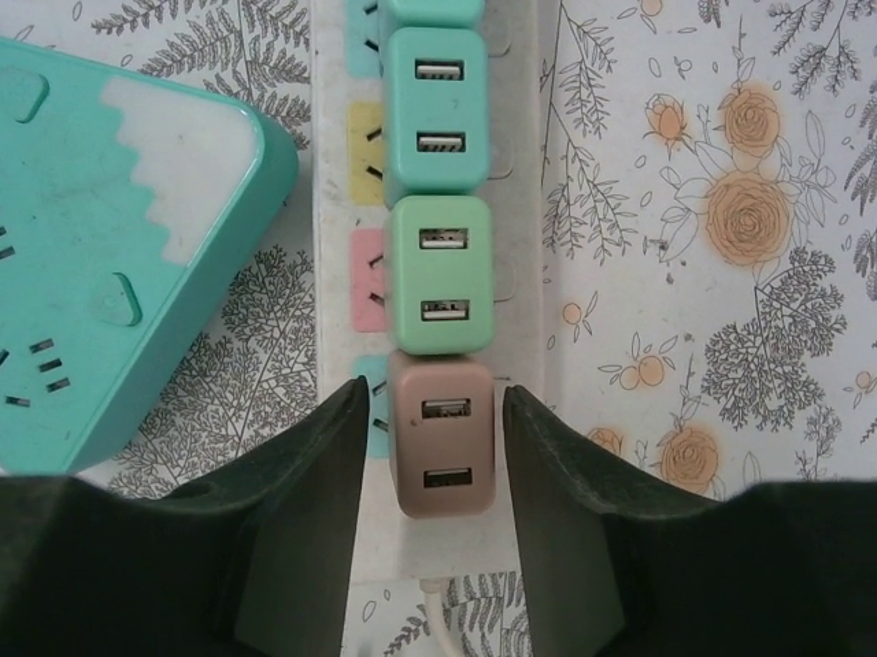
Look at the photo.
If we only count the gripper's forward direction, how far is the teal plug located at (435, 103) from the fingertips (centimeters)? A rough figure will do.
5cm forward.

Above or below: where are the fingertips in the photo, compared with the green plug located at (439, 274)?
The fingertips appear below the green plug located at (439, 274) in the photo.

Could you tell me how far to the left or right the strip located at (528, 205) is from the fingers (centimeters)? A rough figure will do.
Maybe 3cm right.

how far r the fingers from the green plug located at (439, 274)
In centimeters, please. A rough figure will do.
4cm.

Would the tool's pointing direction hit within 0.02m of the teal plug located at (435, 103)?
nope

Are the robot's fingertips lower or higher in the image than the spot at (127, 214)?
The robot's fingertips are lower in the image.

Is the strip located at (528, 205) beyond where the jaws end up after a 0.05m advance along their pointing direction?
yep

